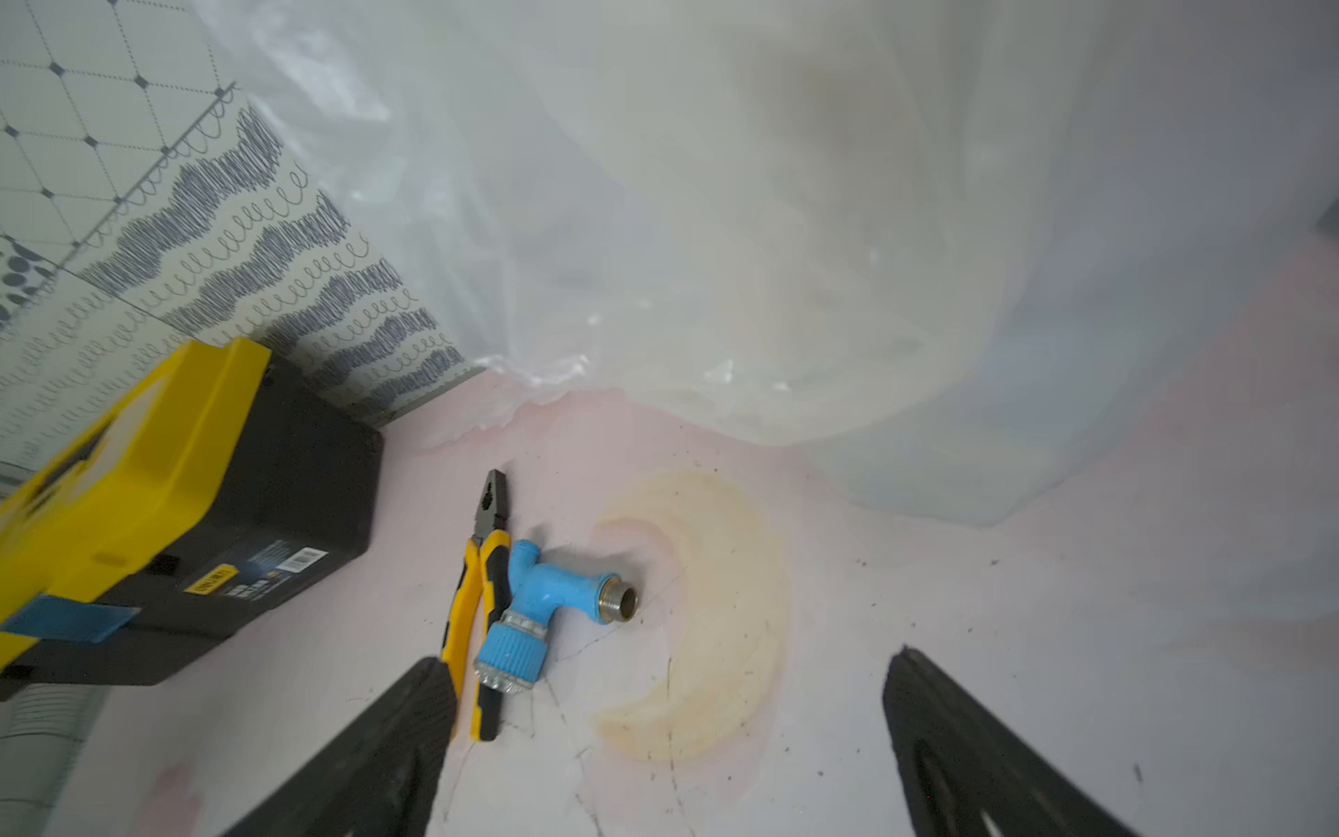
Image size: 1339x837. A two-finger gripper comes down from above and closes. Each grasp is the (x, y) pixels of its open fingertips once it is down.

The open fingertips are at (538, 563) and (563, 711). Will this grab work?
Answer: No

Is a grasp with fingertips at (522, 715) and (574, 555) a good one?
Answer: Yes

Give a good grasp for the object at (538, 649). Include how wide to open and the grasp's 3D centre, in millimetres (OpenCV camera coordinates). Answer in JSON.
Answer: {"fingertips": [[520, 715], [580, 557]], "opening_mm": 90, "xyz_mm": [-69, 131, 294]}

